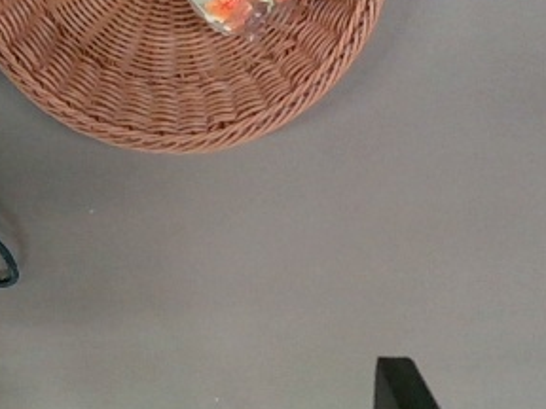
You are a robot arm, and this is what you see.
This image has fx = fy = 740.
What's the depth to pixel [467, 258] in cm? 62.7
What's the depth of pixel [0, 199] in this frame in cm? 59.5
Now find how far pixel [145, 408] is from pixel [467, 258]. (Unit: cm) 31.8
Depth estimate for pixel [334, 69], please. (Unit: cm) 49.4
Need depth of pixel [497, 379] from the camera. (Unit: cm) 68.0
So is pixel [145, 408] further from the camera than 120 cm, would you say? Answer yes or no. no
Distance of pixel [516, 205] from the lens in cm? 60.7
